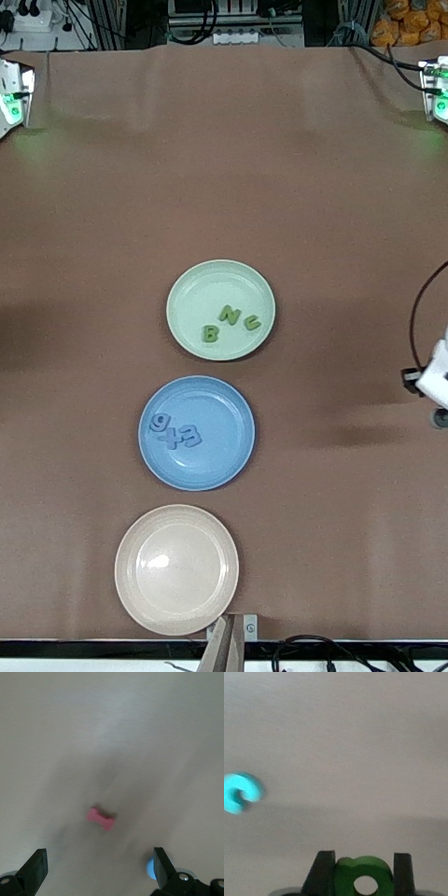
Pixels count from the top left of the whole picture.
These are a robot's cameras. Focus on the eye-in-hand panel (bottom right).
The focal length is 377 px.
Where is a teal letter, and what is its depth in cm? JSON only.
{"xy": [239, 793], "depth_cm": 23.6}
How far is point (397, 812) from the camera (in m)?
0.235
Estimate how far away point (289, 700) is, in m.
0.228
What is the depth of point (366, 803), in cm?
23.5
